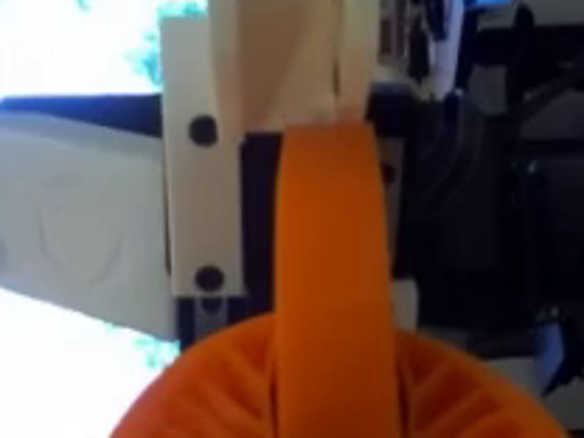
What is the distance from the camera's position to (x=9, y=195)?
32.1cm

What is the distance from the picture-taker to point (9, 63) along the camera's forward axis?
3607mm

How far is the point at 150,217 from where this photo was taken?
0.303 m

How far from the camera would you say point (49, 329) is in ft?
9.425

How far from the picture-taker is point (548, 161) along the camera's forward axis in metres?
0.418

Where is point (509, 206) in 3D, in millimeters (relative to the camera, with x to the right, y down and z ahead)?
(85, -5, 398)

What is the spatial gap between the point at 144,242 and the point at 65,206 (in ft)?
0.093

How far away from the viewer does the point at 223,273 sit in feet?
0.906

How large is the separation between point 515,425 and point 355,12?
4.71 inches

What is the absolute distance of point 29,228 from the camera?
12.62 inches

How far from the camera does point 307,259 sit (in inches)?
5.64

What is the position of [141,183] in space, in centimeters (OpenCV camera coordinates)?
(-4.4, -1.0, 30.3)

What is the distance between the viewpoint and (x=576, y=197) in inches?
15.89

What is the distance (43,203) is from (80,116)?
30 millimetres

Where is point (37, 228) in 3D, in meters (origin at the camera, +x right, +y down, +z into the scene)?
(-0.078, 0.003, 0.319)
